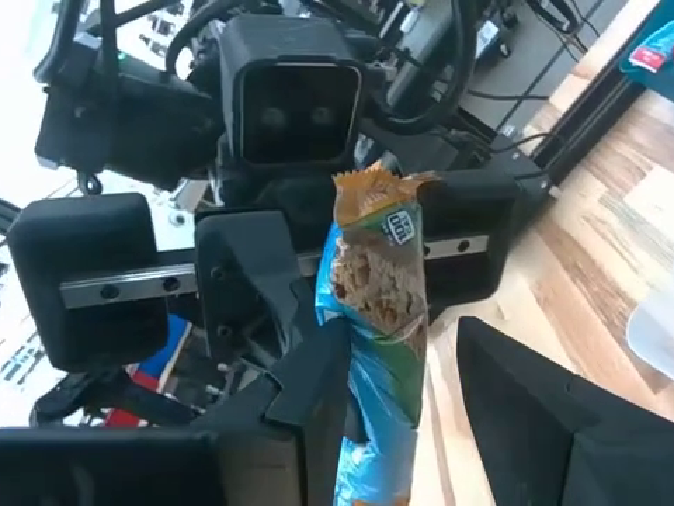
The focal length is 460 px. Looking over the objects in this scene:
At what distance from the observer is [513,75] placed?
2.819m

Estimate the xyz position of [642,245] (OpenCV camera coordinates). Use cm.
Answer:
(27.3, -0.7, 38.9)

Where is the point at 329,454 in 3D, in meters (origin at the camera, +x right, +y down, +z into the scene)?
(-0.001, 0.036, 0.080)

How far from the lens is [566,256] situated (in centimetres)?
47.0

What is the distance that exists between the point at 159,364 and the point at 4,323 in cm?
104.5

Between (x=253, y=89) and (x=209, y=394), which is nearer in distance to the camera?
(x=253, y=89)

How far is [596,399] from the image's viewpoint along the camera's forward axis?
0.209ft

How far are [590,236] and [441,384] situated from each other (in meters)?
0.247

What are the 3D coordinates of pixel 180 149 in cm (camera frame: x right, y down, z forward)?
(-7.6, -5.0, 22.5)

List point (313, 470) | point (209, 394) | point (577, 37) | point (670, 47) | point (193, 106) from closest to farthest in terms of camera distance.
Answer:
point (313, 470)
point (193, 106)
point (670, 47)
point (577, 37)
point (209, 394)

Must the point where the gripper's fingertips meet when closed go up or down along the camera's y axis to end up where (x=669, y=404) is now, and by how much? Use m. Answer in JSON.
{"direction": "down", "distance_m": 0.087}

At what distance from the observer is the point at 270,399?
66 millimetres

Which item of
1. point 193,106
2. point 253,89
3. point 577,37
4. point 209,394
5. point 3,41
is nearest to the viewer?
point 253,89

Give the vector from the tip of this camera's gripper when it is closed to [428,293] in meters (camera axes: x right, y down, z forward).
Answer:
(0.027, -0.001, 0.100)

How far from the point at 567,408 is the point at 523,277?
49.3 cm

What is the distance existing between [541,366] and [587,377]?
0.360m

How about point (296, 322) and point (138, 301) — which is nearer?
point (296, 322)

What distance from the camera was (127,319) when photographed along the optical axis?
17.2 centimetres

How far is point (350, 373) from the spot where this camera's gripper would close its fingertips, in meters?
0.016

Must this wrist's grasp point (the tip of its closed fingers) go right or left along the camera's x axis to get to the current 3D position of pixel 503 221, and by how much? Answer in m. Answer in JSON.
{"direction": "right", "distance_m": 0.059}

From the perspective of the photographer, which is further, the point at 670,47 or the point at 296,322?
the point at 670,47

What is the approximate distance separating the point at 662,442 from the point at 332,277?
72 millimetres

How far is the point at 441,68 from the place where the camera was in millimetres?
934

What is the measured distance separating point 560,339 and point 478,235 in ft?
0.924

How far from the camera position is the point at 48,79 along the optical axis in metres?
0.194

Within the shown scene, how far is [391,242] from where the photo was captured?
109mm

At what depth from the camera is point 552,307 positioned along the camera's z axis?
0.453 meters
